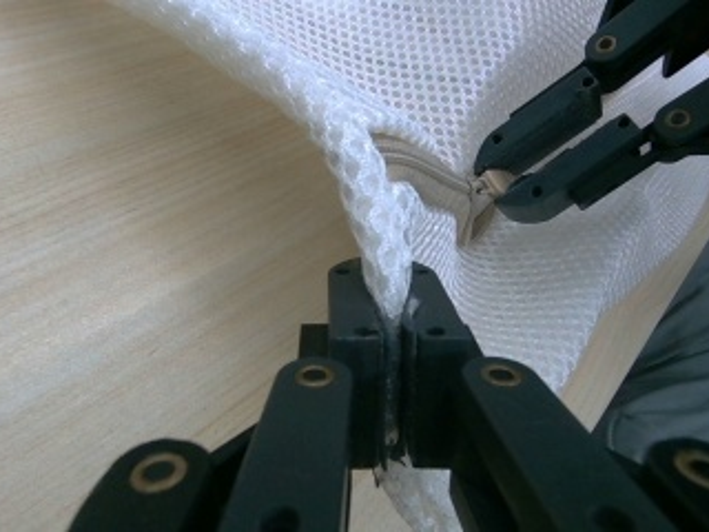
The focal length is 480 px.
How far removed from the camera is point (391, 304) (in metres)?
0.09

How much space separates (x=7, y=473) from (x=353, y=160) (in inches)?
3.81

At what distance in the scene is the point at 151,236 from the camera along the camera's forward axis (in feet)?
0.44

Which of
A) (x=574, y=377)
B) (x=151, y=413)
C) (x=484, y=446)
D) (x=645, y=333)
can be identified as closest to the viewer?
(x=484, y=446)

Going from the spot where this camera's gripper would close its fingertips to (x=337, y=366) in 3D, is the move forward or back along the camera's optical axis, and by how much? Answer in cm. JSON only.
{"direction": "back", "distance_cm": 4.1}

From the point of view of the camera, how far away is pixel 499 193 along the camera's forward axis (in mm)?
145

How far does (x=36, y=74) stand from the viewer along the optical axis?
142 millimetres

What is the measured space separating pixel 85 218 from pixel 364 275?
0.09 metres

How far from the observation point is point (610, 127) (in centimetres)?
13.0

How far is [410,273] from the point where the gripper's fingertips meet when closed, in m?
0.02

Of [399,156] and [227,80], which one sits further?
[227,80]

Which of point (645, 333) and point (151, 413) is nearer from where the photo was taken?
point (151, 413)

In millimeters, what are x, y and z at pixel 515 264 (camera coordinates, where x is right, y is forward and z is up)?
(56, 169, 0)

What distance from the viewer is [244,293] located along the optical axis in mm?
140

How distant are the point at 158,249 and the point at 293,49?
0.306 feet

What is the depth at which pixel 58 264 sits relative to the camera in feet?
0.40

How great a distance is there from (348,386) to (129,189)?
104 millimetres

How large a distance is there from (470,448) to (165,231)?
0.10m

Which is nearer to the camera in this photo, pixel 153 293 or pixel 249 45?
pixel 249 45

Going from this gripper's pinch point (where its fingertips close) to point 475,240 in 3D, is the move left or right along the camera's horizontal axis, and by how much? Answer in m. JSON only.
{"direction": "right", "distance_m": 0.035}

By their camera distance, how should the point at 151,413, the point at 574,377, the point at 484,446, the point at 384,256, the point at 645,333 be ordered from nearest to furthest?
1. the point at 484,446
2. the point at 384,256
3. the point at 151,413
4. the point at 574,377
5. the point at 645,333

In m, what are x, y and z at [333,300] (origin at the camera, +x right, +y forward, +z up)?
(-0.004, 0.091, -0.007)

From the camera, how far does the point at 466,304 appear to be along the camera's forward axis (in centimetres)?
15.6

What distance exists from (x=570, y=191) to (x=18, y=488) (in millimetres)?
153

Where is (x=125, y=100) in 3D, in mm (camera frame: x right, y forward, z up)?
(-74, 151, 53)

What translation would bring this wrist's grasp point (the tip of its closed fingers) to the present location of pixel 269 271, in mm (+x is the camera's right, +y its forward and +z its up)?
(-33, 34, 5)

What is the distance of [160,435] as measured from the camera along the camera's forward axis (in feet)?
0.37
